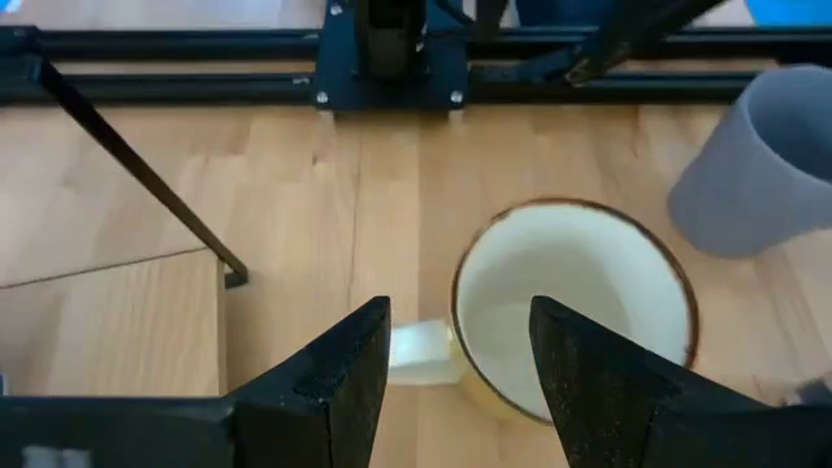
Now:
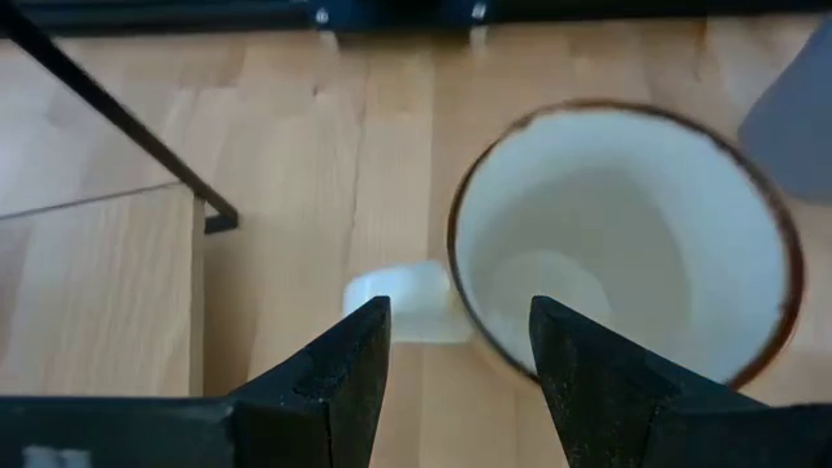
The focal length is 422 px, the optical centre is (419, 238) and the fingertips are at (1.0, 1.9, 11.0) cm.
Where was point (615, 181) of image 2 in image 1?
[571, 254]
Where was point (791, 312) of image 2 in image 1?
[691, 352]
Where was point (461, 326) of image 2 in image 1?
[454, 368]
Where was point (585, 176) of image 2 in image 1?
[549, 249]
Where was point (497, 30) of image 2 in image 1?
[472, 110]
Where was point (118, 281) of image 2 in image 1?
[151, 337]
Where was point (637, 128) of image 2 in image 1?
[586, 218]
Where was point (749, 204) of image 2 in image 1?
[664, 275]
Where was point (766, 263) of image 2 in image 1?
[675, 318]
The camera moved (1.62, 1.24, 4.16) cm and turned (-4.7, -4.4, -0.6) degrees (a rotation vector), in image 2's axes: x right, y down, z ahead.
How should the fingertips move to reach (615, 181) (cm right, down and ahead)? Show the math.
Match in image 1: (571, 254)
Lens distortion: small
With the camera's turn undone = (571, 254) rotated by (4.7, 4.4, 0.6) degrees = (609, 221)
Shift in y = 221 − 181 = 40 px
Pixels from centre = 221 − 238 = -17 px
Depth = (focal length × move down − pixels from centre × move ahead) ÷ shift = (422 × 1.24 − (-17) × 4.16) ÷ 40 = (523.28 − (-70.72)) ÷ 40 = 594 ÷ 40 = 14.8 cm
Right of the camera = (x − centre x) × depth ÷ focal length = (615 − 419) × 14.8 ÷ 422 = 6.9 cm
Down from the camera = (y − centre y) × depth ÷ focal length = (181 − 238) × 14.8 ÷ 422 = -2.0 cm
From the fingertips = (right, down, depth) − fingertips = (6.9, -2.0, 14.8) − (1.0, 1.9, 11.0) = (5.9, -3.9, 3.8) cm
Between the fingers? no
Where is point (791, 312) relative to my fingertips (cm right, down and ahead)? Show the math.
Match in image 1: (691, 352)
Lens distortion: small
With the camera's turn undone = (691, 352) rotated by (4.7, 4.4, 0.6) degrees = (732, 324)
Shift in x = 732 − 791 = -59 px
Pixels from centre = 732 − 419 = 313 px
Depth = (focal length × move right − pixels from centre × move ahead) ÷ shift = (422 × 1.62 − 313 × 4.16) ÷ (-59) = (683.64 − 1302.08) ÷ (-59) = -618.44 ÷ (-59) = 10.5 cm
Right of the camera ≈ 9.4 cm
Down from the camera ≈ 1.9 cm
From the fingertips = (right, down, depth) − fingertips = (9.4, 1.9, 10.5) − (1.0, 1.9, 11.0) = (8.4, 0.0, -0.5) cm
Between the fingers? no
